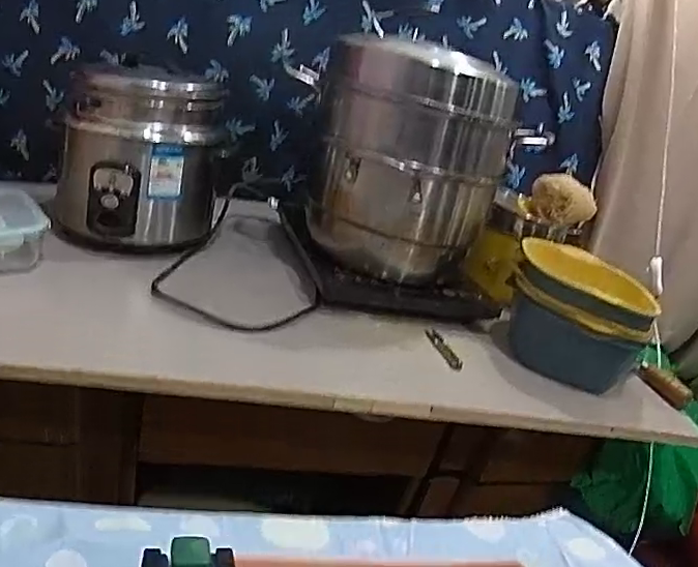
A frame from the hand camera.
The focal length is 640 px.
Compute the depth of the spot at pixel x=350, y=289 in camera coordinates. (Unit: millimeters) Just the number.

866

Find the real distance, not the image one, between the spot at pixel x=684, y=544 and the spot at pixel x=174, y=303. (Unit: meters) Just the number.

0.984

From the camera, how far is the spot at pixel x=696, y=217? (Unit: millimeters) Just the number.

1162

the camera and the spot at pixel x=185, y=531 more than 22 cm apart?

yes

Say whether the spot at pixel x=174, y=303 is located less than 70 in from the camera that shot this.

yes

